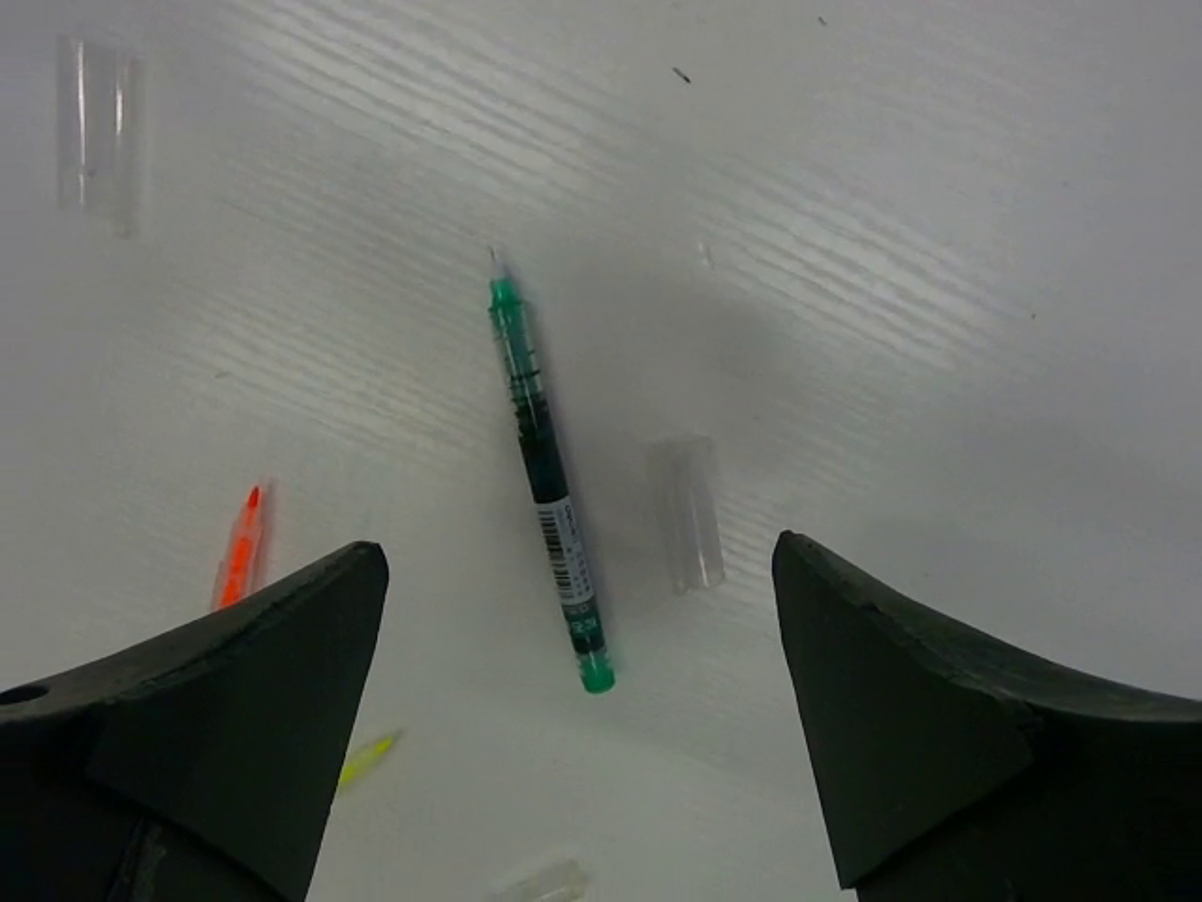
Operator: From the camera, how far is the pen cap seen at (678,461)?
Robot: Roughly 19.6 centimeters from the viewpoint.
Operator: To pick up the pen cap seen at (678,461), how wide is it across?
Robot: It's about 1.5 centimeters across.
